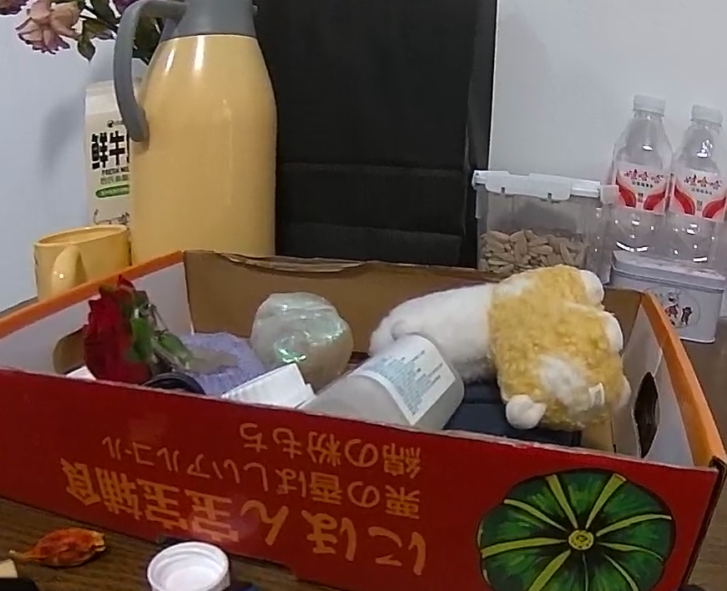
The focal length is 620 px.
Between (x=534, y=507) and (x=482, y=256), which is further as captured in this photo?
(x=482, y=256)

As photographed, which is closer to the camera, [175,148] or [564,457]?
[564,457]

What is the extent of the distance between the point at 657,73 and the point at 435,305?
0.454 meters

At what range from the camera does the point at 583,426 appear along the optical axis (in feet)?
0.785

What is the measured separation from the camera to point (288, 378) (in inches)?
10.21

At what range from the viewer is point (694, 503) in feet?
0.483

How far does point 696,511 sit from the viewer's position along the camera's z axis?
14.8 centimetres

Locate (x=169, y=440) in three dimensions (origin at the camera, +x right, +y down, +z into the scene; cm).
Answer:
(-6.6, 4.5, 19.8)

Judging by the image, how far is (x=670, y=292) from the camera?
19.59 inches

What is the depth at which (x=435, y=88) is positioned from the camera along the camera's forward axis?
1.824 ft

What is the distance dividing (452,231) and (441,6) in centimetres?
21.9

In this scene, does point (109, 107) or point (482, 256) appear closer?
point (482, 256)

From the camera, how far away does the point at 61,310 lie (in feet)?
1.072

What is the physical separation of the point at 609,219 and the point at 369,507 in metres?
0.454

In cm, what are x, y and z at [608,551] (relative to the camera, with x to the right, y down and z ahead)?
(7.1, 7.3, 15.9)

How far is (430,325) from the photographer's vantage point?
295 mm

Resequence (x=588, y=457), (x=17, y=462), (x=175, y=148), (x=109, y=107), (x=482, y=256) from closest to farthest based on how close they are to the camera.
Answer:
(x=588, y=457)
(x=17, y=462)
(x=175, y=148)
(x=482, y=256)
(x=109, y=107)

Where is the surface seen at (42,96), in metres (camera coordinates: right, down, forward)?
(-0.518, -0.344, 0.871)

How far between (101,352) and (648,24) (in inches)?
23.61

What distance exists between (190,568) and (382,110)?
478mm

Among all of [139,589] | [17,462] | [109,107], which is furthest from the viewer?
[109,107]

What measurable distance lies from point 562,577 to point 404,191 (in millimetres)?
461

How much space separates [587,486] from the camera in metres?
0.156
